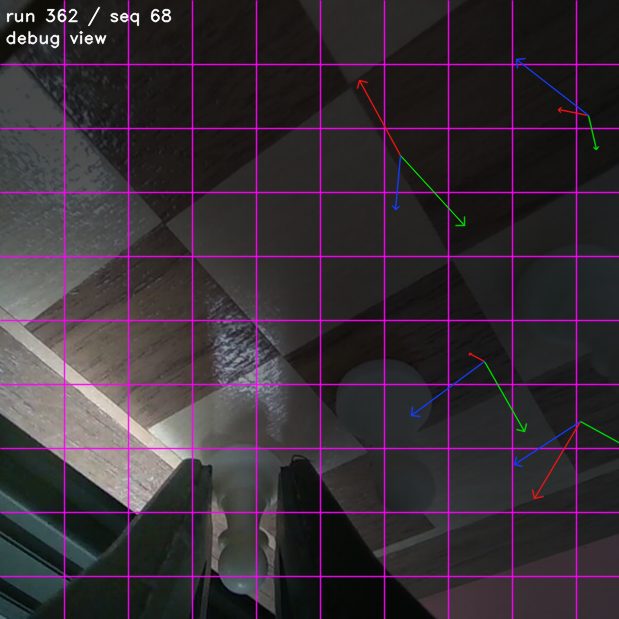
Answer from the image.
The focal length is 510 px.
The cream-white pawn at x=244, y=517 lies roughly 0.3 inches from the fingertips.
